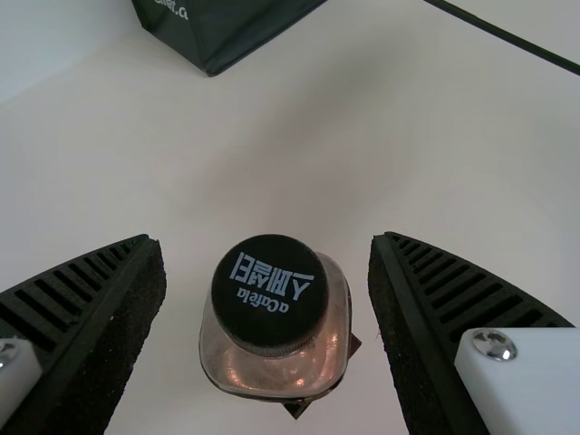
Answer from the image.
Query: What's the straight distance from the point at (37, 145) over to the point at (396, 276)? (in inches) Round it.
Result: 15 in
Query: What's the straight distance from the point at (35, 15) over to the point at (290, 335)? (in inches) Round it.
Result: 17 in
Query: What's the straight distance from the point at (311, 256) over to the point at (262, 126)? (in inches) Round it.
Result: 10 in
Query: Is it the case that the point at (311, 256) is closer to the camera than the point at (542, 141)? Answer yes or no.
Result: yes
Query: How far away does the point at (37, 145) sit from the point where this was shot? (in inches) Round it.
Result: 14 in
Query: So how far away from us is the point at (396, 276) in this picture? (in inches) Round it.
Result: 4 in
